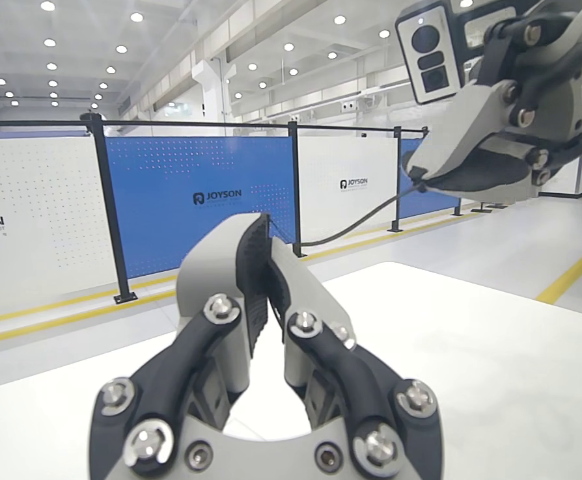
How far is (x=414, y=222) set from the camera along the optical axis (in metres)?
3.73

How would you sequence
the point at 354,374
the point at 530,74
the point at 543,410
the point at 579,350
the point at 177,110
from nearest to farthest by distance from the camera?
the point at 354,374 → the point at 530,74 → the point at 543,410 → the point at 579,350 → the point at 177,110

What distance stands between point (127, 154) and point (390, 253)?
221.5 cm

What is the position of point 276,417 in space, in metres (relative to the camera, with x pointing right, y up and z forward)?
(-0.015, -0.184, 0.320)

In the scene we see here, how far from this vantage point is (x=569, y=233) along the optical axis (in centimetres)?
292.3

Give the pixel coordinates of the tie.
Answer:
(353, 224)

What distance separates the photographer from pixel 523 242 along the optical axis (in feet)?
9.36

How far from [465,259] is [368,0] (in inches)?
177.43

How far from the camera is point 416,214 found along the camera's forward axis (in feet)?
11.93

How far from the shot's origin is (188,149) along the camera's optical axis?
80.51 inches

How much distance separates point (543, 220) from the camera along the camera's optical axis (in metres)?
3.45

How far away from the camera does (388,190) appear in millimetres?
3316

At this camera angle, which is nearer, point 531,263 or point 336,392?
point 336,392

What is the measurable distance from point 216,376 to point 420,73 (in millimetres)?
246

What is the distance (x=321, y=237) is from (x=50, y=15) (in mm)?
5363

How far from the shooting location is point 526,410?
1.067 ft

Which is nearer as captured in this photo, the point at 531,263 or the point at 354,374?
the point at 354,374

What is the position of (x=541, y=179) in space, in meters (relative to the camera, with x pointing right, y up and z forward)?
(0.123, 0.030, 0.158)
